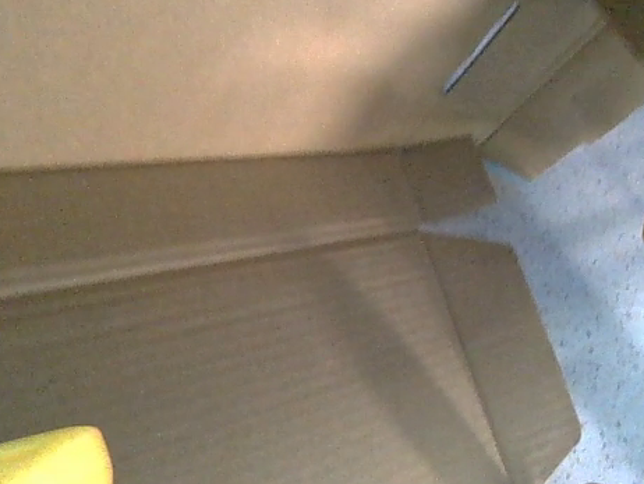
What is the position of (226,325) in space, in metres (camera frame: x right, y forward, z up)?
(-0.040, 0.234, -0.036)

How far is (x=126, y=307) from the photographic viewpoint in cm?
21.9

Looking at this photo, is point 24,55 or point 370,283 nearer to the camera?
point 24,55

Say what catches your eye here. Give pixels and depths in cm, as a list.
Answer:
- cardboard [244, 402]: 22.5 cm

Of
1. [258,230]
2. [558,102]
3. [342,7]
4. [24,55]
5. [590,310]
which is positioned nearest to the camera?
[24,55]

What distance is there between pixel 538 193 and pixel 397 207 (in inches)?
4.97

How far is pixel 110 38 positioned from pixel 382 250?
0.161 m

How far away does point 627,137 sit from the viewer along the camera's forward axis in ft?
1.487

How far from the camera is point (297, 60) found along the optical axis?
0.710 ft

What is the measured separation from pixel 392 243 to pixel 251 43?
13.2 cm

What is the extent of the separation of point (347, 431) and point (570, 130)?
215 mm

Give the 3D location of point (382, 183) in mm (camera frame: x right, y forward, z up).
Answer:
(34, 304, 33)

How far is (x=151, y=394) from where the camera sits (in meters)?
0.211

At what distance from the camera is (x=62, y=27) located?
6.62 inches

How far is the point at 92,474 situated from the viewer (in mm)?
92

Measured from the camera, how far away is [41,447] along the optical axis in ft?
0.278

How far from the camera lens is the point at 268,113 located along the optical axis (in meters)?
0.243

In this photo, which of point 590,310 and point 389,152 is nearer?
point 389,152
